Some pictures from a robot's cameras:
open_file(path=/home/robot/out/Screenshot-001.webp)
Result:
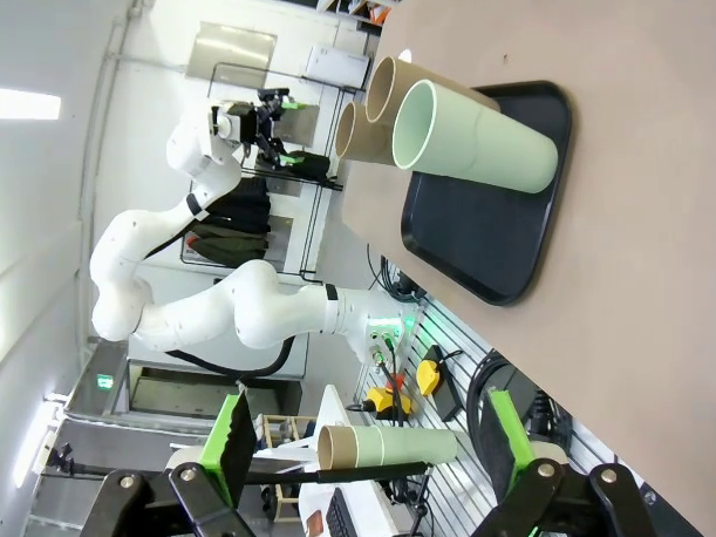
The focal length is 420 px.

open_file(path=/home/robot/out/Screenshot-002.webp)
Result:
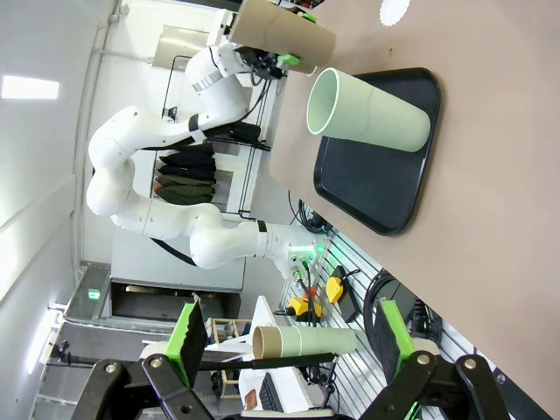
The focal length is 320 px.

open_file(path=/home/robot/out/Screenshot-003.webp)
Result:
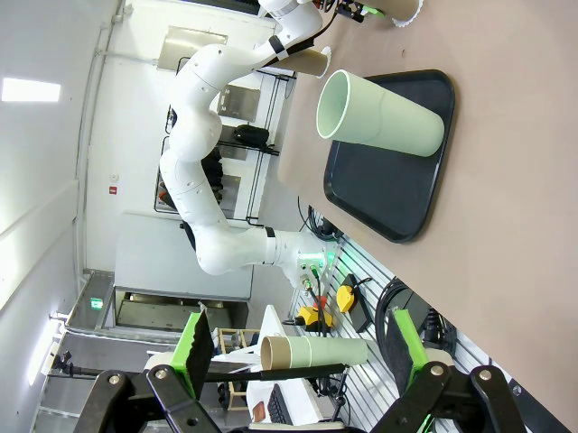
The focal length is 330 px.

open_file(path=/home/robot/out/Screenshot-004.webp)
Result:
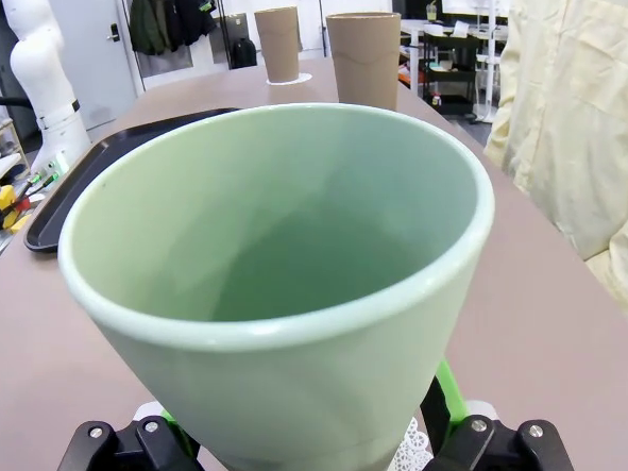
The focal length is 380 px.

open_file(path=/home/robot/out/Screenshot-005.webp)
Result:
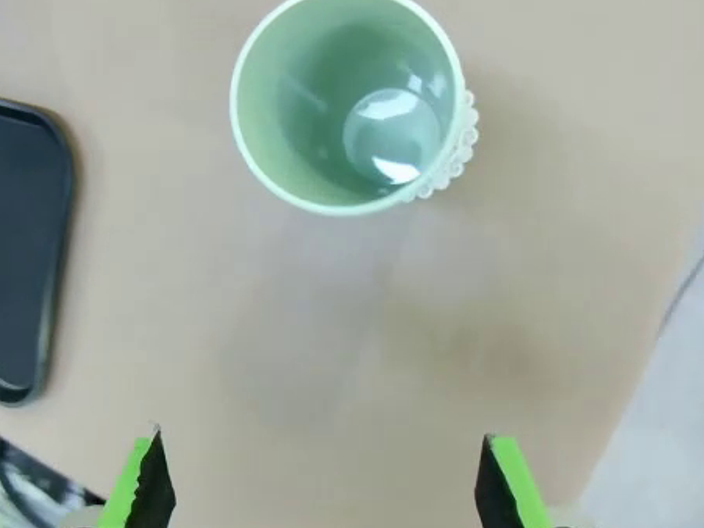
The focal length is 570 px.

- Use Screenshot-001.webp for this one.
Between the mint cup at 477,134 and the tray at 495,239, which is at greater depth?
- The tray is further away.
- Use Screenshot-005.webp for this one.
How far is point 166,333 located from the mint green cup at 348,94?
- Around 0.219m.
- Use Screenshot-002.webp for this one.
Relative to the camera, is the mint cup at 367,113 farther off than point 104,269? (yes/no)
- No.
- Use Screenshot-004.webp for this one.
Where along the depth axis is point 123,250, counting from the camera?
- The camera is 0.085m from point 123,250.
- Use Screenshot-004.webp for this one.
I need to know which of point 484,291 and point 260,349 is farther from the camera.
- I'd go with point 484,291.
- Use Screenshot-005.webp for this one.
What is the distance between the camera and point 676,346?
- About 1.170m from the camera.
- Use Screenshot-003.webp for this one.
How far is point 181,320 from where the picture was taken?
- About 4.986m from the camera.
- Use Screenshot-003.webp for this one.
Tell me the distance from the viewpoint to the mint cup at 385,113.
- About 0.362m from the camera.
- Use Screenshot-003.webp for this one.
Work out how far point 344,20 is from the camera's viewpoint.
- It's 0.732m away.
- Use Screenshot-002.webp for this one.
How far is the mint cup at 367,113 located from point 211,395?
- Estimated: 3.401m.
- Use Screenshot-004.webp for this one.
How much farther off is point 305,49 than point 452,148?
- That's about 3.854m.
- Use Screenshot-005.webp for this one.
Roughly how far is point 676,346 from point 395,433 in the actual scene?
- I'd say 1.076m.
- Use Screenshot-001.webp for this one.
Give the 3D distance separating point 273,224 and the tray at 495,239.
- About 3.919m, straight-line.
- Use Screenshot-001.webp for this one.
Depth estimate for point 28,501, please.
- It's roughly 2.365m from the lens.
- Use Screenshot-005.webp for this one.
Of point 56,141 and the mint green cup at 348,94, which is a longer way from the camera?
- Point 56,141 sits farther back.
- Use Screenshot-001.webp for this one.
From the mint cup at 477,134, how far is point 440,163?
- I'd say 0.045m.
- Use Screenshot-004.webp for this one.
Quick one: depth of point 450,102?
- Close to 2.917m.
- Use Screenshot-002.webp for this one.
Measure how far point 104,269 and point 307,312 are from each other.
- ~4.889m
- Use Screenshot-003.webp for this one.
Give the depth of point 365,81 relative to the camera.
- Roughly 0.359m.
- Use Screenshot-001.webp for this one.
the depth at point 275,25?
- Point 275,25 sits about 3.905m away.
